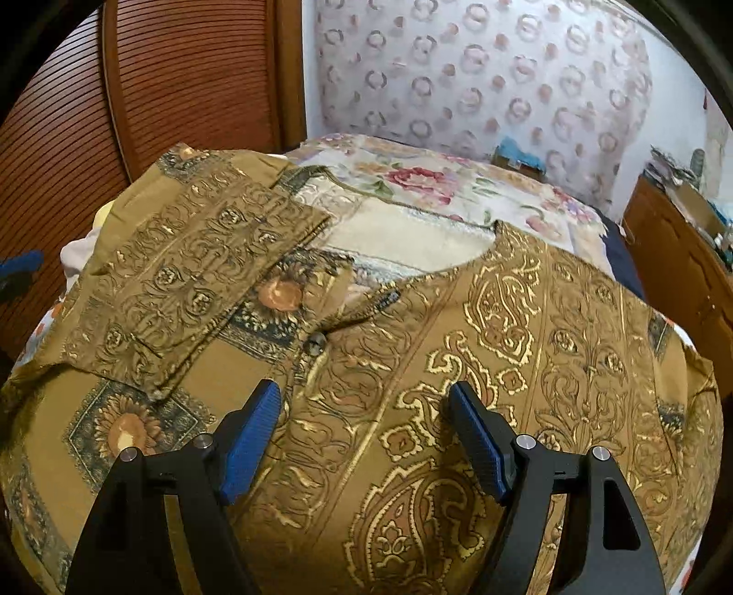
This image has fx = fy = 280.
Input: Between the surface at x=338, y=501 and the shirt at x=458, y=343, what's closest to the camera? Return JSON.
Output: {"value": "surface at x=338, y=501"}
